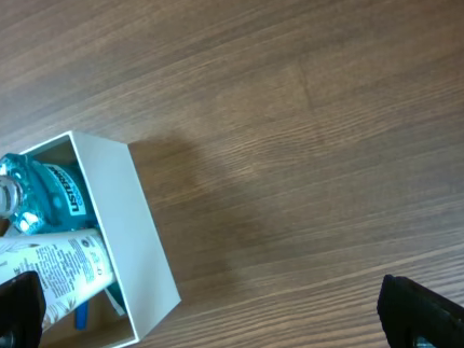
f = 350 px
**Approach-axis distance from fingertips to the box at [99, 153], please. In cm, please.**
Around 23.2 centimetres to go.

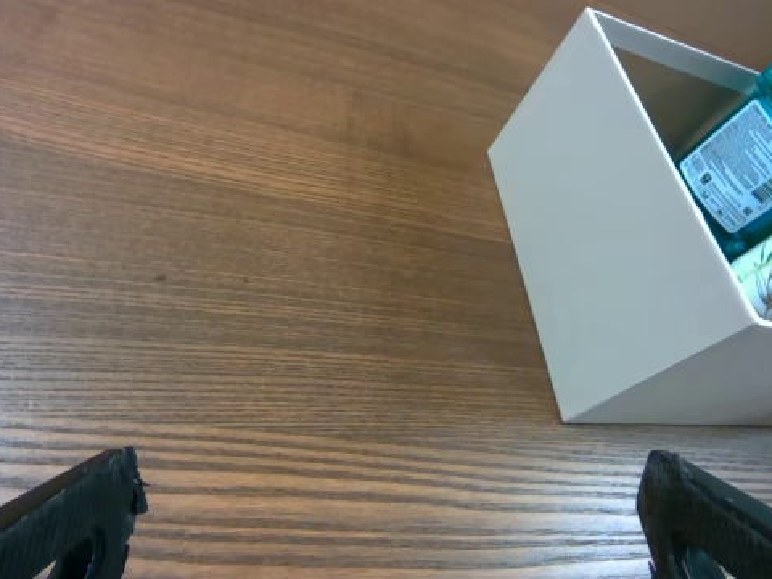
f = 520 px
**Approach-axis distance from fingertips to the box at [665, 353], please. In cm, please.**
Around 9.5 centimetres to go.

